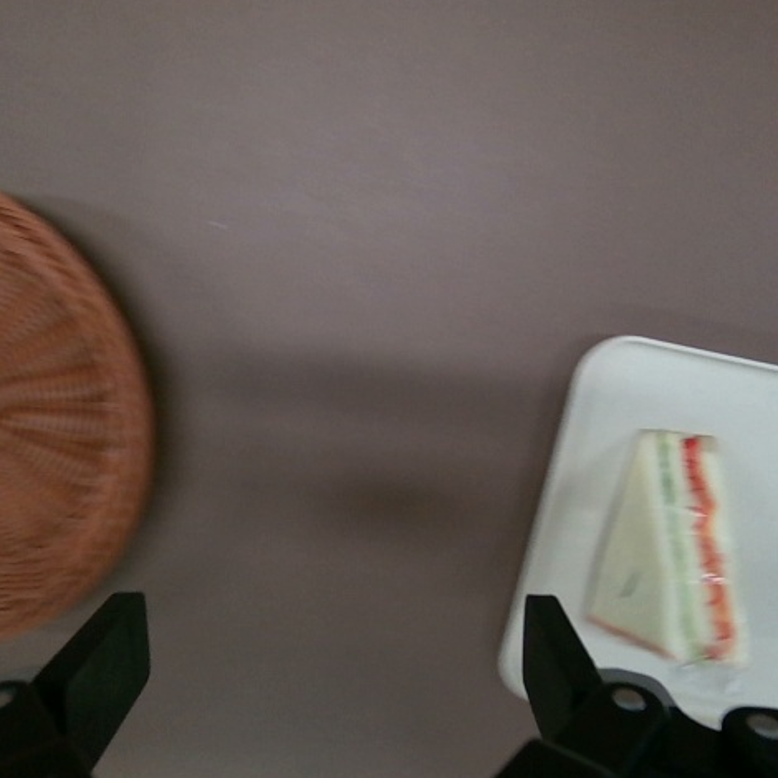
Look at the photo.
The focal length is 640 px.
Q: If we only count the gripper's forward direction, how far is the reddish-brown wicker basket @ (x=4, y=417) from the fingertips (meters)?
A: 0.254 meters
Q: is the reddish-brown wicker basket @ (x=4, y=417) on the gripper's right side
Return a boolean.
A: false
